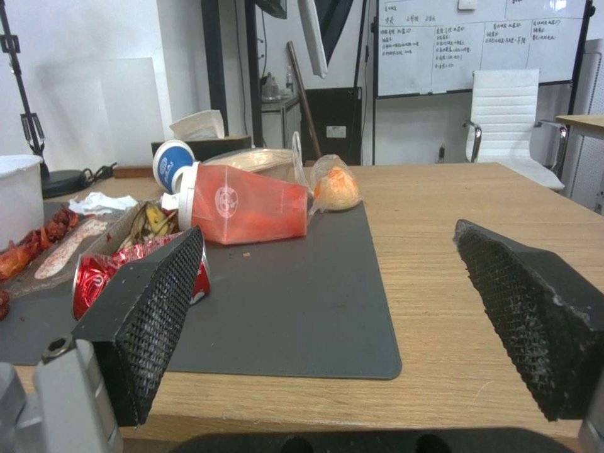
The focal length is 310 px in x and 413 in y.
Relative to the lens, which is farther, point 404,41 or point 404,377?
point 404,41

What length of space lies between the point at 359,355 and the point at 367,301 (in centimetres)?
6.9

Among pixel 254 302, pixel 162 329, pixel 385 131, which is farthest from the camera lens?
pixel 385 131

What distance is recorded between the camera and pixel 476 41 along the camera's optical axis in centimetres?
226.4

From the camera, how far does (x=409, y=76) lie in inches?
94.94

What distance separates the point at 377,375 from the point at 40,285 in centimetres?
37.2

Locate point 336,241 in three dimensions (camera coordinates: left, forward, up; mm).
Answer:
(-48, 436, -14)

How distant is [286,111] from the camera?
1.945 metres

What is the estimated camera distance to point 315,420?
210 millimetres

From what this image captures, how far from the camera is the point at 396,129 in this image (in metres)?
2.798

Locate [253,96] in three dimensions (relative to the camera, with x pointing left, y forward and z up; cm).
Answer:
(22.6, 140.6, 45.5)

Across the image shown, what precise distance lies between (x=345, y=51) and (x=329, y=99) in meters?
0.318

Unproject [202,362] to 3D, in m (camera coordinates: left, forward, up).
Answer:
(0.084, 0.257, -0.085)

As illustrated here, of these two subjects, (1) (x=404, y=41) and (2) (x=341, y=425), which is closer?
(2) (x=341, y=425)

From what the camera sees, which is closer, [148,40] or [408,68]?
[148,40]

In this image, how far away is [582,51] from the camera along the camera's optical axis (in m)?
2.199

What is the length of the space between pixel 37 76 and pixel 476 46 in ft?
8.508

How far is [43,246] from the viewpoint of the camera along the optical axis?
0.432m

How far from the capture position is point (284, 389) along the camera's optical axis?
0.233m

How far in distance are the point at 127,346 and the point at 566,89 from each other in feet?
10.579

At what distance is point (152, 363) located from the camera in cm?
8.5

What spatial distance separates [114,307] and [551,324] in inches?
4.40

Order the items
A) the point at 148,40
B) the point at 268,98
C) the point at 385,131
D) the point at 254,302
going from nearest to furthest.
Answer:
the point at 254,302 < the point at 148,40 < the point at 268,98 < the point at 385,131
